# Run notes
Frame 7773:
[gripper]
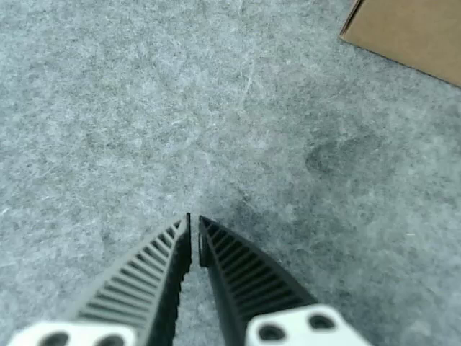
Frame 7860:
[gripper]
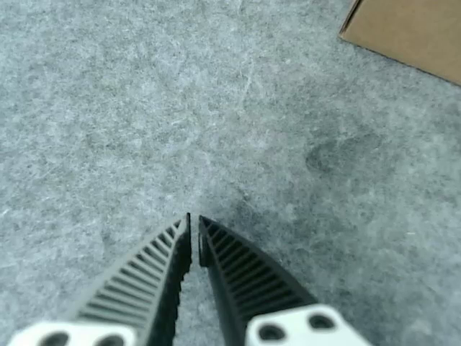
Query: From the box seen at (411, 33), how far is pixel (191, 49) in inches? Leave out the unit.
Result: 4.8
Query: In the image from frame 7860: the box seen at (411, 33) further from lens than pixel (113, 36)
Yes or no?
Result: no
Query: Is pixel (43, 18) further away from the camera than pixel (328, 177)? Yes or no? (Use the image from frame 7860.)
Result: yes
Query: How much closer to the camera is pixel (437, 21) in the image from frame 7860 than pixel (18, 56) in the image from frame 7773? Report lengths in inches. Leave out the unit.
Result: 1.7
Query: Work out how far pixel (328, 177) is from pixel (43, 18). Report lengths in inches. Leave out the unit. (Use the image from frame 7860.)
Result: 8.1
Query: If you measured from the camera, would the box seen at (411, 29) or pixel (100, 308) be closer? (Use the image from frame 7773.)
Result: pixel (100, 308)
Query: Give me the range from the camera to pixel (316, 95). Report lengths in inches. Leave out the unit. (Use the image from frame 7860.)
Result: 7.5
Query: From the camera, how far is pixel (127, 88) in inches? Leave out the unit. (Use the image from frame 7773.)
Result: 7.7
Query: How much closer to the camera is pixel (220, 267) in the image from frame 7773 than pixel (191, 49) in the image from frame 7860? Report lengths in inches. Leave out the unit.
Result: 3.9
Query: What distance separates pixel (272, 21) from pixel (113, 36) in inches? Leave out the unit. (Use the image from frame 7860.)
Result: 3.9
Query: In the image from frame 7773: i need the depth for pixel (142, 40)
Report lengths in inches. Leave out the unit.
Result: 8.0
